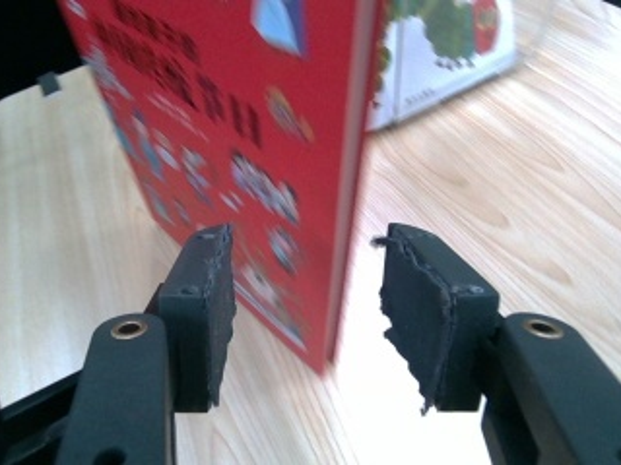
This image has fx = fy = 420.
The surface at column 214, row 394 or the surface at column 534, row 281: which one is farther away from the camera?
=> surface at column 534, row 281
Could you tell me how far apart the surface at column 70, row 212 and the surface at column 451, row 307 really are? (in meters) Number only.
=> 0.349
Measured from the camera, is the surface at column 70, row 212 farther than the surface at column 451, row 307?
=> Yes.
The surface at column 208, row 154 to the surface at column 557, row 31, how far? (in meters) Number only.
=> 0.385
